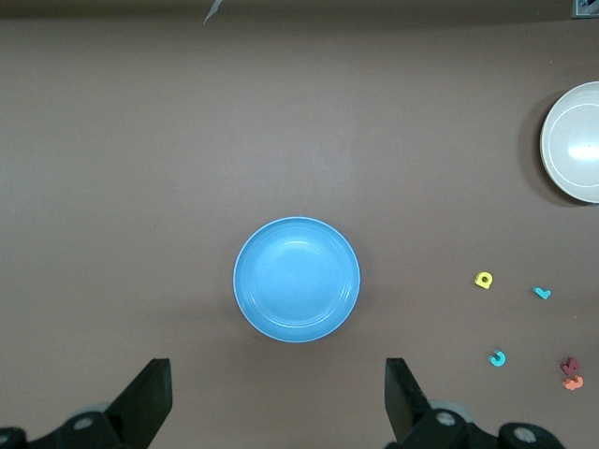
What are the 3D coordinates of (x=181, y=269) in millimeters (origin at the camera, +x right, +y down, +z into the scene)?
(-194, 66, 580)

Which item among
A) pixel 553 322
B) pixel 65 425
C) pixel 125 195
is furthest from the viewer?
pixel 553 322

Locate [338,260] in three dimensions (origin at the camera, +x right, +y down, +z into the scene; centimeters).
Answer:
(5.7, 5.1, 58.1)

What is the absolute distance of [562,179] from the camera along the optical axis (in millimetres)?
592

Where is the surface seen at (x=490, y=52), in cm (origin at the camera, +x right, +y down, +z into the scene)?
(31.2, -29.1, 59.4)

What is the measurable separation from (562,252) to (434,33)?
0.425 meters

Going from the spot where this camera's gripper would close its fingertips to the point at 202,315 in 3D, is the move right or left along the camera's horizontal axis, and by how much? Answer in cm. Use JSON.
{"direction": "left", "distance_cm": 15.0}

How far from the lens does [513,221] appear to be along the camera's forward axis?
1.976 ft

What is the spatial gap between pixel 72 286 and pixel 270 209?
33.9cm

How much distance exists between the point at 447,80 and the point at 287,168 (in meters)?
0.301

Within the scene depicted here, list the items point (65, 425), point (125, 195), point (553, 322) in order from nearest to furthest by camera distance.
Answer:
1. point (65, 425)
2. point (125, 195)
3. point (553, 322)

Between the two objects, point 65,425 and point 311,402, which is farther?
point 311,402

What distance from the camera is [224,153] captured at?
1.899ft

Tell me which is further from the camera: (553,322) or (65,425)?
(553,322)

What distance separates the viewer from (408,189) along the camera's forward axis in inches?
23.35

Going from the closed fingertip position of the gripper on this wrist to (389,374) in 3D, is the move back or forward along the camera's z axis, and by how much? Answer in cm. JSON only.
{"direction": "back", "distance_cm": 2.2}

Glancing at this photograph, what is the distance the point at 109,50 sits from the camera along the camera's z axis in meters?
0.567

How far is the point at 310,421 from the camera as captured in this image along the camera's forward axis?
1.950ft

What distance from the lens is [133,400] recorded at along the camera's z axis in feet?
0.384

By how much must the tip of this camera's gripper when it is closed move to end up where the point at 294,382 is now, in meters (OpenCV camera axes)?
(-0.003, 0.189, 0.427)

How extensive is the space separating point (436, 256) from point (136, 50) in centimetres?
58.6

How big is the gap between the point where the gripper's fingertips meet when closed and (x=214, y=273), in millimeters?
438

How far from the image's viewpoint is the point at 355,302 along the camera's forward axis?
0.567 m

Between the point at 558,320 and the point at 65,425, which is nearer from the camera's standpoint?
the point at 65,425

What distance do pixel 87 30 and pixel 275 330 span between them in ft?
1.832

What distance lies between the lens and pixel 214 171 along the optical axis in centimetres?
57.9

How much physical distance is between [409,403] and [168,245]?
0.527 metres
